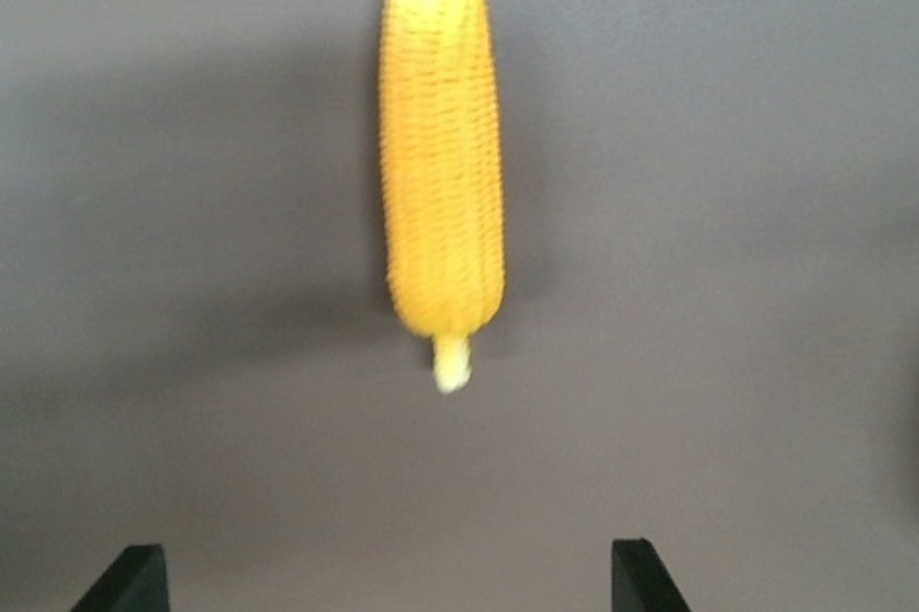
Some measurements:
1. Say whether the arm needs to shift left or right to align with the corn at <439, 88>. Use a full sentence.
From the hand's current position, the corn at <439, 88> is to the right.
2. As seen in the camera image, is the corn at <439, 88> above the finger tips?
Yes.
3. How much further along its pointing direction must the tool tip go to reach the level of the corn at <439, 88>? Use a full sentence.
To be level with the corn at <439, 88>, the gripper must still advance 13.4 centimetres.
